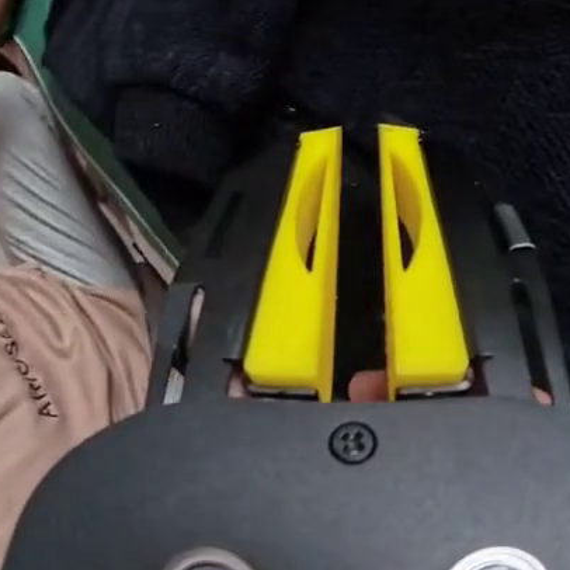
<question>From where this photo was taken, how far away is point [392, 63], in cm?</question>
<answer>16.8 cm</answer>
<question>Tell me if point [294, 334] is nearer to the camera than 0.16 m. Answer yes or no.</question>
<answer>Yes</answer>
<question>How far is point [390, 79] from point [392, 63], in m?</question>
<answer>0.009 m</answer>
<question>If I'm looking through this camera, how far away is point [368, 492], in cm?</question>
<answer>5.1 cm</answer>
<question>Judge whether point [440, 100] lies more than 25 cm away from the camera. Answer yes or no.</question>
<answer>No</answer>
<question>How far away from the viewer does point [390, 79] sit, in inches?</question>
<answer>6.6 in</answer>
